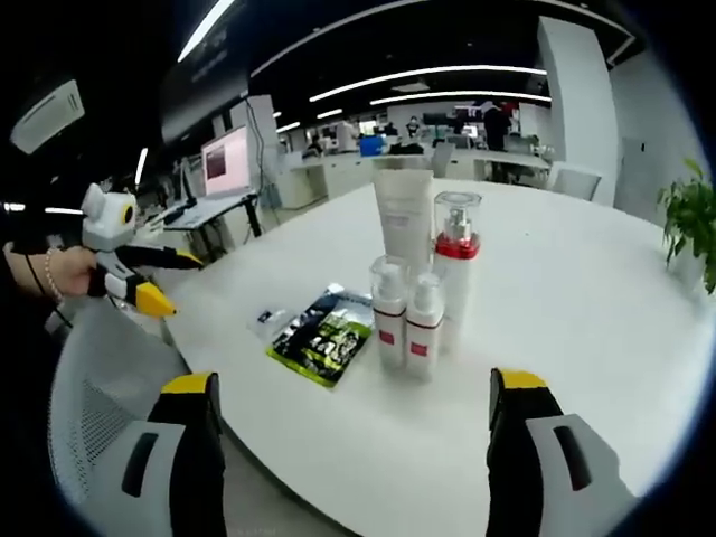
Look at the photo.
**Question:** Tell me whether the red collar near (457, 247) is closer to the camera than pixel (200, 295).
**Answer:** Yes

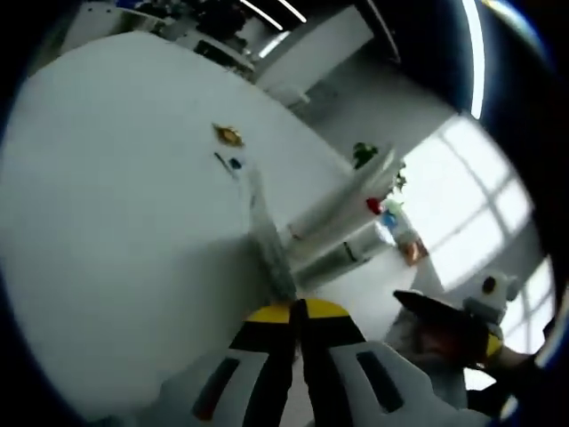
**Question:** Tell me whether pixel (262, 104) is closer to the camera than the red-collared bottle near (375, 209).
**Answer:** No

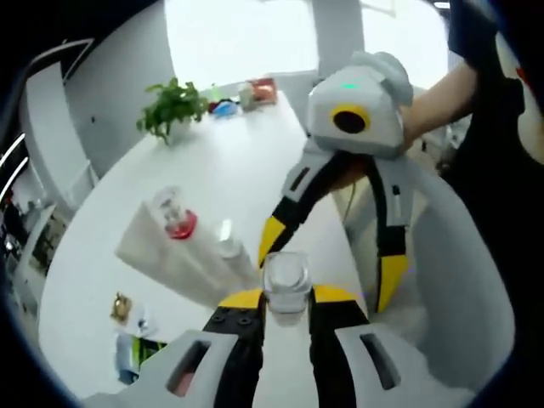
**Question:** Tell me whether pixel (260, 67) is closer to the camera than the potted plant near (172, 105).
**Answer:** No

